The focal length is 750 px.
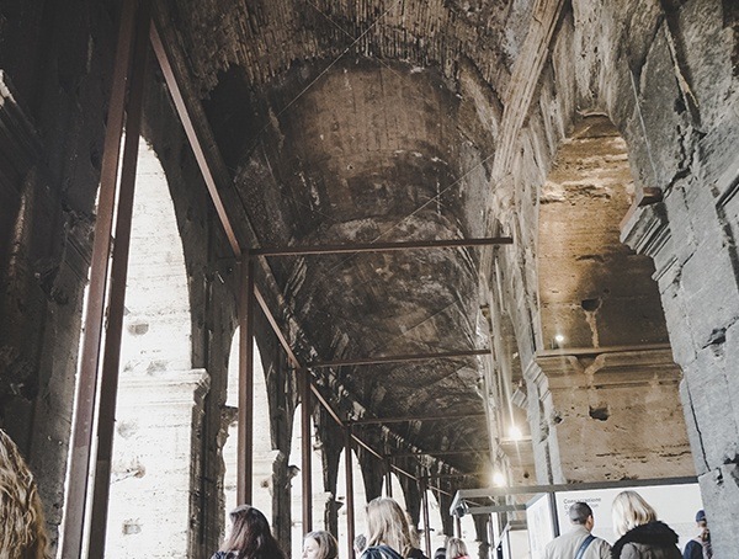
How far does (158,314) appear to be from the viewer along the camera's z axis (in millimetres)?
7395

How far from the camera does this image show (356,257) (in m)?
13.8

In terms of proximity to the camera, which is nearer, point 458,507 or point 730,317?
point 730,317

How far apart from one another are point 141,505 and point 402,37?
578 cm

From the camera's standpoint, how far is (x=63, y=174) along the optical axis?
179 inches

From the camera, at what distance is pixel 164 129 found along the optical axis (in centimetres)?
702

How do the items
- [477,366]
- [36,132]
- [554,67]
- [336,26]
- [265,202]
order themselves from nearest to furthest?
[36,132] < [554,67] < [336,26] < [265,202] < [477,366]

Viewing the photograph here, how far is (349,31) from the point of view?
8.70 m

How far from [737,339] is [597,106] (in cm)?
238

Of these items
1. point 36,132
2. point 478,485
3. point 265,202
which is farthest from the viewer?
point 478,485

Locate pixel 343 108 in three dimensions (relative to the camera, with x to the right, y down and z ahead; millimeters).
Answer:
(-353, -2276, 10062)

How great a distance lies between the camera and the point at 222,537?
26.1 ft

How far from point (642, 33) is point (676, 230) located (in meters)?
1.16

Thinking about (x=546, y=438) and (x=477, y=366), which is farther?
(x=477, y=366)

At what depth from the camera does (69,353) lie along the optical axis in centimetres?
448

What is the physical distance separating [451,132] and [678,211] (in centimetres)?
633

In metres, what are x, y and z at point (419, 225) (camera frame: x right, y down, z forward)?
(0.85, -0.92, 12.91)

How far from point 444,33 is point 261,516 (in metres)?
6.48

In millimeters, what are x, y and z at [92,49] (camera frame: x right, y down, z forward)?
(-1961, -1629, 5348)

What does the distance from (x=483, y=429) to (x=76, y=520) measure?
2494 cm

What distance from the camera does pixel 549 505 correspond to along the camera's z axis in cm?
515

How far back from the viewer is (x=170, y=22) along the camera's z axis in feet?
22.5
